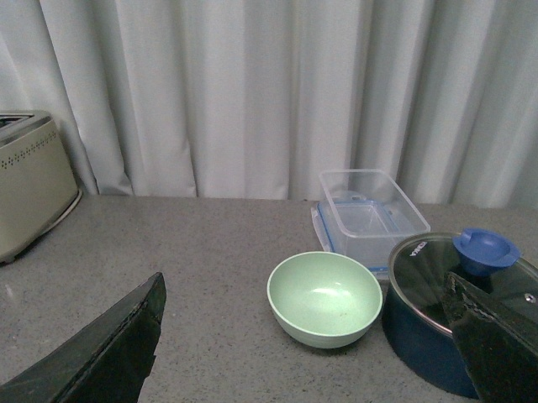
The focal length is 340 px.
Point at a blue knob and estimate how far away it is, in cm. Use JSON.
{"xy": [487, 250], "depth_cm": 33.3}
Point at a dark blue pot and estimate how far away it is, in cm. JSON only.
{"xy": [420, 344], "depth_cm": 33.6}
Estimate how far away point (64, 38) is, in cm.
51.8
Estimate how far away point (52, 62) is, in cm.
56.6
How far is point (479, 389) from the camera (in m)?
0.09
